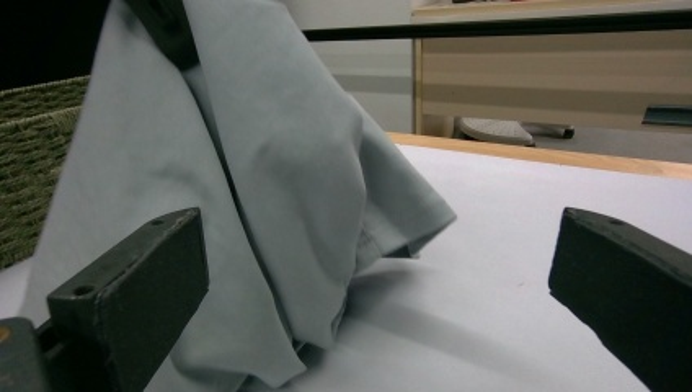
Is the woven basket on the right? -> No, the woven basket is on the left.
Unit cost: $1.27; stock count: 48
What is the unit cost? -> The unit cost is $1.27.
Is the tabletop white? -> Yes, the tabletop is white.
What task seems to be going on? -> Handling a piece of fabric
Work out how far the grey cloth at (245,188) is from the camera's viewpoint. -> 16.7 centimeters
quick q: the spot at pixel (384,115) farther from cam than the spot at pixel (195,23)? Answer yes or no. -> Yes
